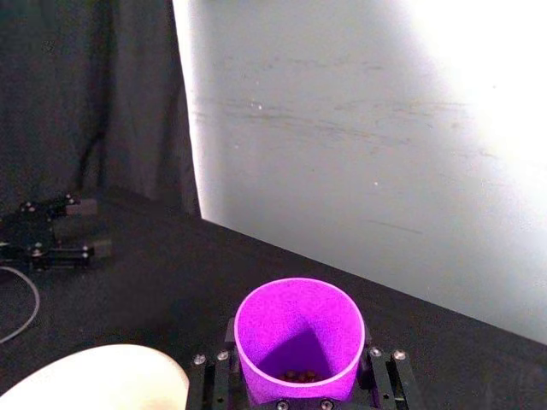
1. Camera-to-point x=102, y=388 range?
Approximately 0.258 metres.
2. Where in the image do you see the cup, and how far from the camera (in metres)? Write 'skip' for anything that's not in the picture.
x=299, y=341, 0.167 metres
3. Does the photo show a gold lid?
No.
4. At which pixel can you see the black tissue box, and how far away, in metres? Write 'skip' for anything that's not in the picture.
skip
